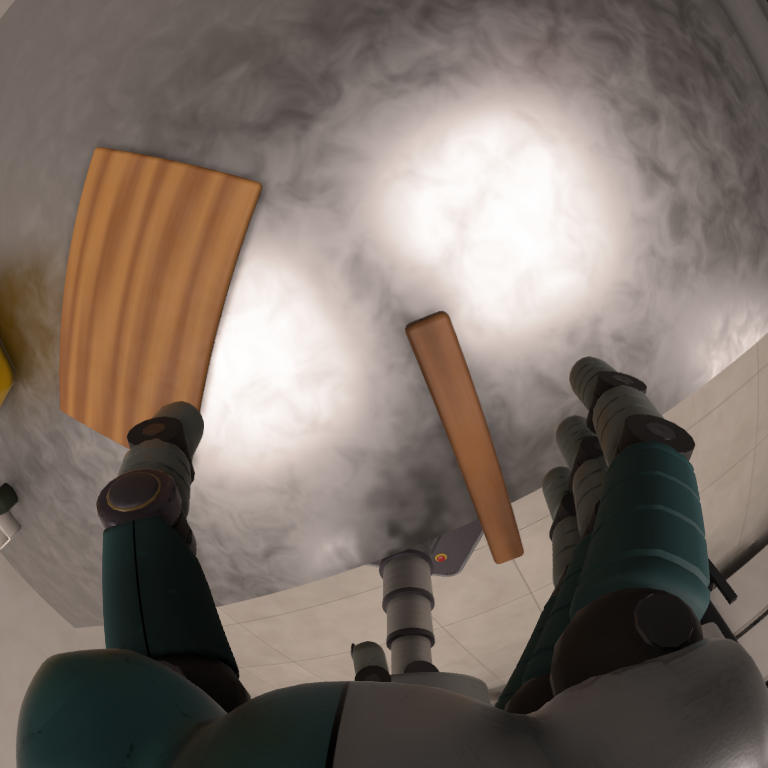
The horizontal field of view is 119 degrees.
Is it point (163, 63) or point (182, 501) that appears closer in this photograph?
point (182, 501)

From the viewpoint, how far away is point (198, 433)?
0.19 m

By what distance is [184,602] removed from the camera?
0.08 meters

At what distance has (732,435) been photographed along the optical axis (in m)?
1.49

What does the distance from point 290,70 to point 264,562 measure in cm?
68.8

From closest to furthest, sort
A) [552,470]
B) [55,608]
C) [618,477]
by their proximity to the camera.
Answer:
[618,477], [552,470], [55,608]

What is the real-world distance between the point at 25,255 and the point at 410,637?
1.11 meters

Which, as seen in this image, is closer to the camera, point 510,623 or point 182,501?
point 182,501

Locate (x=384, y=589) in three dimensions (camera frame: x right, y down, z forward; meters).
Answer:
(0.001, 0.590, 0.951)

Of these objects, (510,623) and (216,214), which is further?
(510,623)

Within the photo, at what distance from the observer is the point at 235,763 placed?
20mm

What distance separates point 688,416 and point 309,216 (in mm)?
1980

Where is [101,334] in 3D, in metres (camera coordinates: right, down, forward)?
(-0.373, -0.065, 0.386)

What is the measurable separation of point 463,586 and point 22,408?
6.722 ft

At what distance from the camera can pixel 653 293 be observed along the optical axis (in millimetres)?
379

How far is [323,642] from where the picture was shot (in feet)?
6.69

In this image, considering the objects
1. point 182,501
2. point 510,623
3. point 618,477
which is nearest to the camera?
point 618,477

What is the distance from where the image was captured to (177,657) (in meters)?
0.06

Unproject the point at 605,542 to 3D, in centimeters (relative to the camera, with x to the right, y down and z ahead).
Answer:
(4.9, 3.5, 6.6)

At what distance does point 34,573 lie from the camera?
646mm

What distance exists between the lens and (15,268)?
1.164 feet

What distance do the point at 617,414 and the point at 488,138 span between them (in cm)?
34.0

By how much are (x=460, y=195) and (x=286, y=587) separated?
0.64m
